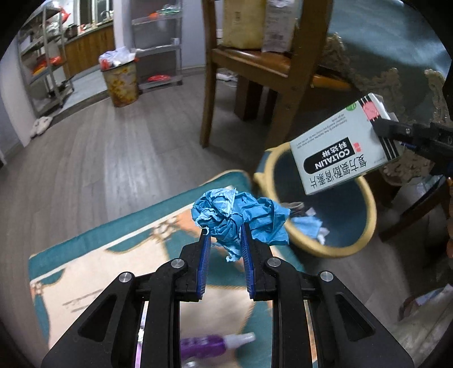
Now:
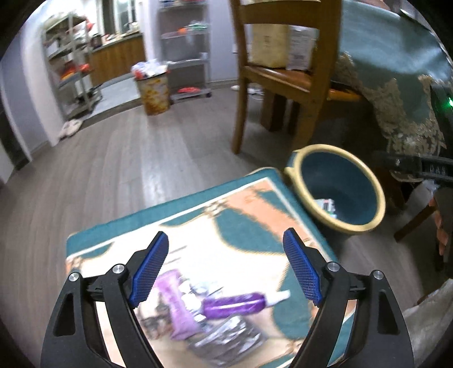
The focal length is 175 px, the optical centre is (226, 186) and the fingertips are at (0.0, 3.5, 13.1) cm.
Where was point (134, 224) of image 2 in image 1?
[82, 248]
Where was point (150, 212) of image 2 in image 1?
[97, 233]
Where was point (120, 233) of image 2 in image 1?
[69, 259]
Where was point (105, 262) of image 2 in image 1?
[59, 292]
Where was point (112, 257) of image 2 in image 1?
[64, 288]
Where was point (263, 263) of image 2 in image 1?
[222, 300]
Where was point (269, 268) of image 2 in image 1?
[230, 306]
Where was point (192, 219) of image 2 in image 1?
[139, 244]
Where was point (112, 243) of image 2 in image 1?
[64, 270]
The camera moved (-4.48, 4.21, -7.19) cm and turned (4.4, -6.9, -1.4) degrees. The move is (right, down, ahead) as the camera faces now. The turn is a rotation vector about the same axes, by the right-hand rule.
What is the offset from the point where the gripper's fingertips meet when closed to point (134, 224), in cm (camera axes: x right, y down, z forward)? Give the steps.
In image 1: (82, 248)
Lens distortion: too large to triangulate
Estimated depth ≈ 29.3 cm
Right of the camera ≈ -17.5 cm
Down from the camera ≈ 7.3 cm
From the fingertips = (right, down, depth) - fingertips = (-17.5, 7.3, 29.3) - (0.0, 3.5, 13.1) = (-17.5, 3.8, 16.2) cm
If I closed now, would that point be between the fingertips? no
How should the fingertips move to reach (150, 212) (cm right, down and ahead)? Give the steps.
In image 1: (97, 233)
Lens distortion: too large to triangulate
Estimated depth ≈ 31.2 cm
Right of the camera ≈ -14.7 cm
Down from the camera ≈ 5.1 cm
From the fingertips = (right, down, depth) - fingertips = (-14.7, 5.1, 31.2) - (0.0, 3.5, 13.1) = (-14.7, 1.6, 18.1) cm
If I closed now, would that point be between the fingertips? no
